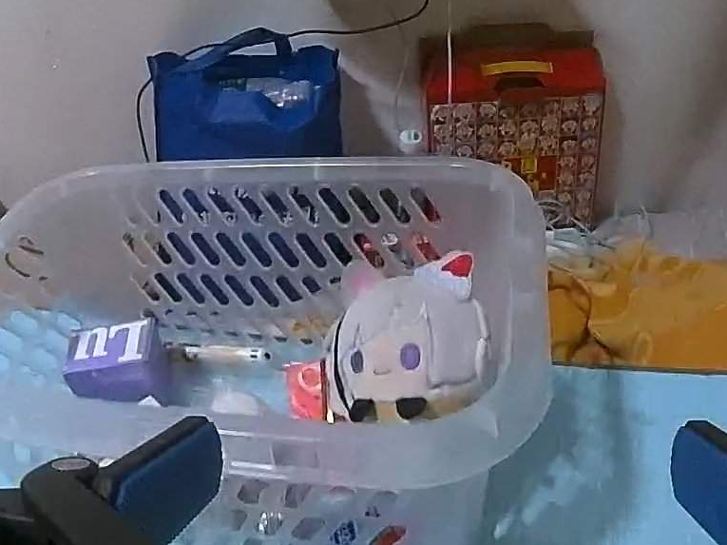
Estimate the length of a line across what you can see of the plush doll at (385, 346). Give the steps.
Actual span: about 6.9 cm
Endpoints: (327, 359), (487, 326)
Span in pixels = sqrt((487 - 327)^2 + (359 - 326)^2) = 163 px
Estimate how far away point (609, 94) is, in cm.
106.3
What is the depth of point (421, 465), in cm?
21.0
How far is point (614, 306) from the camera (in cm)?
83.6
